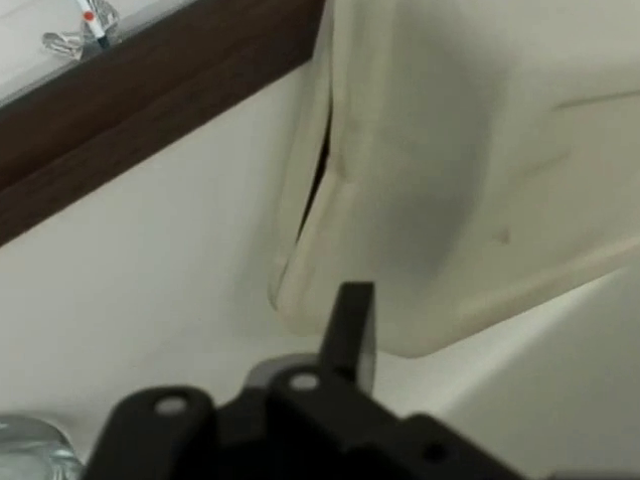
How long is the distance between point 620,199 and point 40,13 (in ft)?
2.547

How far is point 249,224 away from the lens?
268 millimetres

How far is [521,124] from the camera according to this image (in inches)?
7.71

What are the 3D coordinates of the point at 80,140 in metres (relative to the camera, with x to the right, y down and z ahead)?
(-0.072, -0.031, 0.240)

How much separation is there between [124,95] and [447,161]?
0.109 m

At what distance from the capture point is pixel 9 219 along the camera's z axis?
22.7 cm

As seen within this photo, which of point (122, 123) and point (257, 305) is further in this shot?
point (257, 305)

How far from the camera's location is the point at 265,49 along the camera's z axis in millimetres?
246

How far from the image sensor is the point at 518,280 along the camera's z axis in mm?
250

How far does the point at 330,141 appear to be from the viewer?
0.715 ft

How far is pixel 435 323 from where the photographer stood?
0.238 meters

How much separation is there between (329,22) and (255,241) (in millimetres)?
98

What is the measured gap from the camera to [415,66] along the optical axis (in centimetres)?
19.8

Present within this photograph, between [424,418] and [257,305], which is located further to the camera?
[257,305]

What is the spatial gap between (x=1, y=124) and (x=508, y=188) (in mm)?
162

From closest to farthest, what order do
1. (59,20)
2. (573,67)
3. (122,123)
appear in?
(573,67)
(122,123)
(59,20)

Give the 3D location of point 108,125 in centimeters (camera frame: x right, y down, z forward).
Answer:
(-6.4, -3.6, 24.1)

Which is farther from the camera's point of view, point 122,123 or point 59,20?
point 59,20

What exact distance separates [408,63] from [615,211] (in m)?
0.115

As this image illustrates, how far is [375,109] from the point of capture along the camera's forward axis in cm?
20.8

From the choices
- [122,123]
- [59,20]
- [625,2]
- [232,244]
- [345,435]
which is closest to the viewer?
[345,435]

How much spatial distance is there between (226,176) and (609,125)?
0.125m

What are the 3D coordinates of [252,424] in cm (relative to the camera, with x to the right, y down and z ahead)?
(-1.0, 2.8, 11.5)
